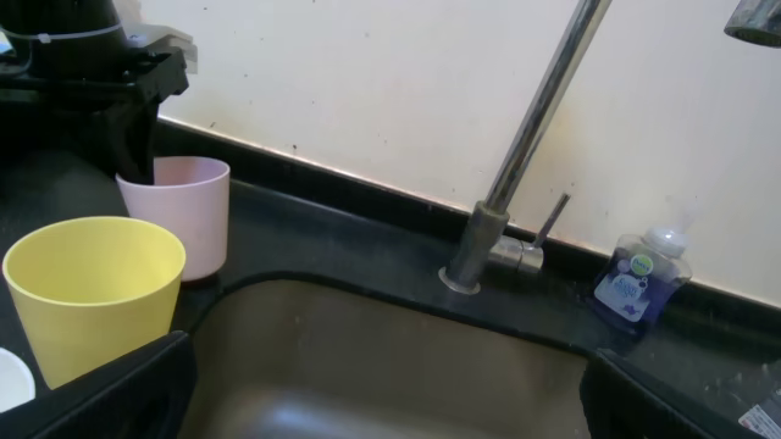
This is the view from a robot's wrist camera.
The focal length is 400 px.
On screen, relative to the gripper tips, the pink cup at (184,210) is higher.
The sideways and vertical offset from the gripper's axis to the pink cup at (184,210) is 14.1 cm left and 4.3 cm down.
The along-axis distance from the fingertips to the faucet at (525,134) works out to 27.8 cm.
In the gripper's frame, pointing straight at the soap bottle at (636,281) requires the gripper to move down.
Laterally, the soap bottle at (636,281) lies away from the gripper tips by 26.0 cm right.
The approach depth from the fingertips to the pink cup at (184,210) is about 16.9 cm.
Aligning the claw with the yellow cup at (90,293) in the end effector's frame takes 17.7 cm left and 7.0 cm down.
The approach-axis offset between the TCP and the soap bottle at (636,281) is 28.2 cm.
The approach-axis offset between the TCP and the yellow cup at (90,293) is 11.2 cm.
